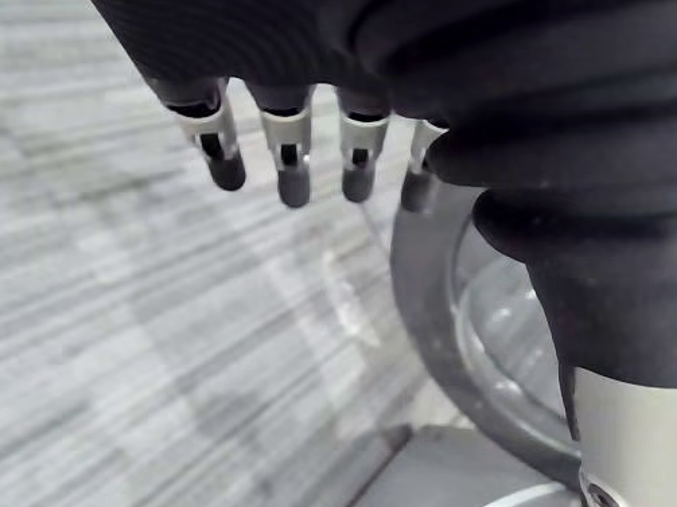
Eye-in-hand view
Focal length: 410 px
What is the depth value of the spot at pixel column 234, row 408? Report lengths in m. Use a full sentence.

The spot at pixel column 234, row 408 is at a depth of 0.568 m.

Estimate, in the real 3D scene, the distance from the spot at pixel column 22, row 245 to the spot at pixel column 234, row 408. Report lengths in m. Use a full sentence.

Measured in 3D, the distance from the spot at pixel column 22, row 245 to the spot at pixel column 234, row 408 is 0.335 m.

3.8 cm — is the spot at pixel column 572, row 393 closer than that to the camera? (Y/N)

N

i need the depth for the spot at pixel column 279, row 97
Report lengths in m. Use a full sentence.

The distance from the camera to the spot at pixel column 279, row 97 is 0.119 m.

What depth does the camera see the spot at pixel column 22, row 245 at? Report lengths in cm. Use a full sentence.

Seen from the camera, the spot at pixel column 22, row 245 lies at a depth of 47.2 cm.

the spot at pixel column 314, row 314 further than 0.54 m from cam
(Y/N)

Y

